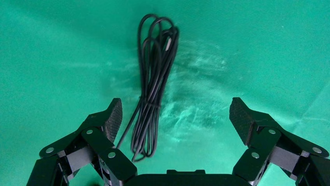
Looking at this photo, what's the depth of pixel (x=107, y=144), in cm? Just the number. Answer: 8.8
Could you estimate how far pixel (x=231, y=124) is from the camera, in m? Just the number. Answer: 0.204
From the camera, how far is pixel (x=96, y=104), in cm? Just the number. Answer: 16.5
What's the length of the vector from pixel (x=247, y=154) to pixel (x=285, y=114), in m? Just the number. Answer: 0.177
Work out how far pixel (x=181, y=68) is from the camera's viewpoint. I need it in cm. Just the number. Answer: 17.0
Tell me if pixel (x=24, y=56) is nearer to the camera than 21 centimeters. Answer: Yes
